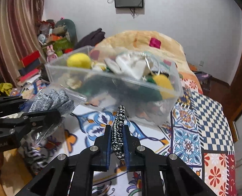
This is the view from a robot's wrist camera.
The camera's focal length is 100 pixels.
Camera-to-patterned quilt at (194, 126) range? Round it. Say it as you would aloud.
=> seven inches
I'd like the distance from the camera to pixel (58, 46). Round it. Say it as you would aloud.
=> fifty inches
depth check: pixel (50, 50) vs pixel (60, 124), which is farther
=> pixel (50, 50)
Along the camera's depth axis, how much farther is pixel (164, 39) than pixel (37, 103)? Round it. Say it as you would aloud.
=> twenty-three inches
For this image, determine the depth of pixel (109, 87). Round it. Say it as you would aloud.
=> six inches
